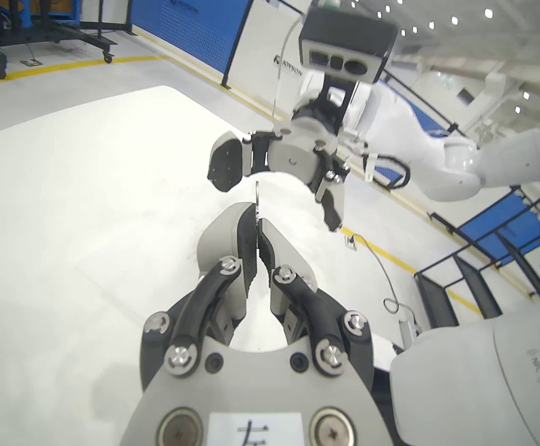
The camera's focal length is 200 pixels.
Please tell me the depth of pixel (54, 130) as seen from the camera.
I'd estimate 1.0 ft.

Work out which of pixel (419, 33) and pixel (98, 27) is closer to the camera.
That's pixel (98, 27).

Distance, pixel (320, 118) to pixel (98, 27)?
Estimated: 11.3 ft.

Camera distance of pixel (469, 63)?
8.2 ft from the camera.

